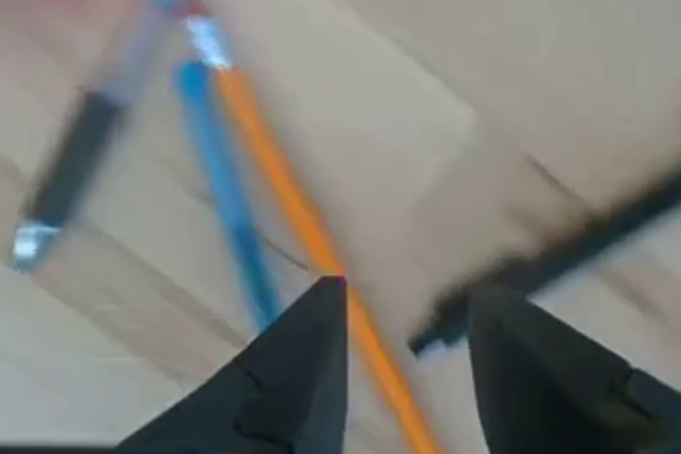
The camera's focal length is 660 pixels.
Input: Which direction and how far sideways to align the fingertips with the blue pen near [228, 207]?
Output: Left 4 centimeters.
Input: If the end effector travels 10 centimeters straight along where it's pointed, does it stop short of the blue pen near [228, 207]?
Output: No.
